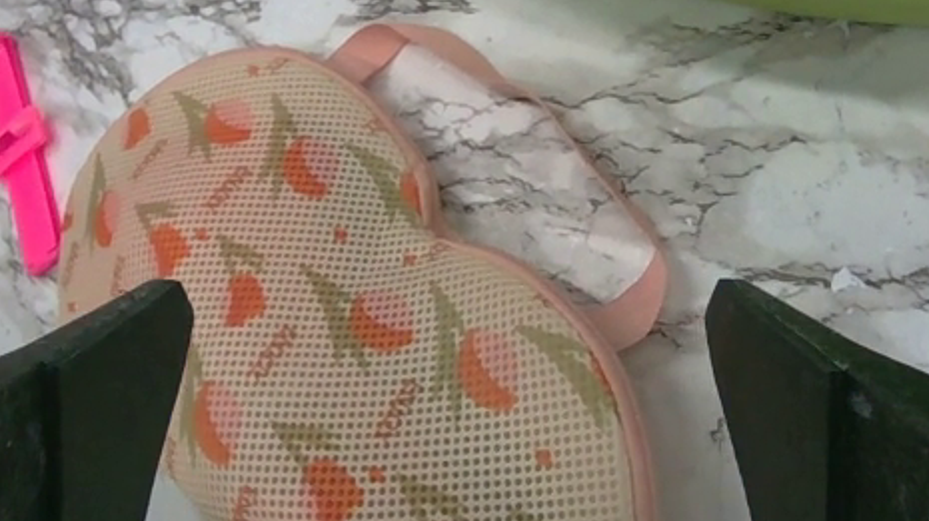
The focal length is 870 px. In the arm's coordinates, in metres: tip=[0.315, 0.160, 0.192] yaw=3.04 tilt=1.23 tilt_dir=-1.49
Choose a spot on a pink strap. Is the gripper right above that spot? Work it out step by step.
Pink strap: pixel (626, 318)
Where the gripper would land: (687, 379)
Offset right in the picture ≈ -0.019 m
Offset up in the picture ≈ 0.022 m
Picture right, in the arm's axes = (cos(yaw), sin(yaw)) = (cos(3.04), sin(3.04)) = (-0.995, 0.101)
Picture up, in the arm's axes = (-sin(yaw), cos(yaw)) = (-0.101, -0.995)
Move = offset right * picture right + offset up * picture up = -0.019 * (-0.995, 0.101) + 0.022 * (-0.101, -0.995) = (0.017, -0.024) m
Target = tip + move = (0.315, 0.160) + (0.017, -0.024) = (0.332, 0.136) m
Distance to move = sqrt(0.017^2 + (-0.024)^2) = 0.029 m
Lined up (within 0.02 m)? 0.029 >= 0.02, so no
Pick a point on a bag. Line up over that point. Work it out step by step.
Bag: pixel (408, 462)
Where the gripper would land: (687, 379)
Offset right in the picture ≈ -0.077 m
Offset up in the picture ≈ -0.027 m
Picture right, in the arm's axes = (cos(yaw), sin(yaw)) = (cos(3.04), sin(3.04)) = (-0.995, 0.101)
Picture up, in the arm's axes = (-sin(yaw), cos(yaw)) = (-0.101, -0.995)
Move = offset right * picture right + offset up * picture up = -0.077 * (-0.995, 0.101) + (-0.027) * (-0.101, -0.995) = (0.079, 0.019) m
Target = tip + move = (0.315, 0.160) + (0.079, 0.019) = (0.394, 0.179) m
Distance to move = sqrt(0.079^2 + 0.019^2) = 0.081 m
Lined up before moving (within 0.02 m)? 0.081 >= 0.02, so no
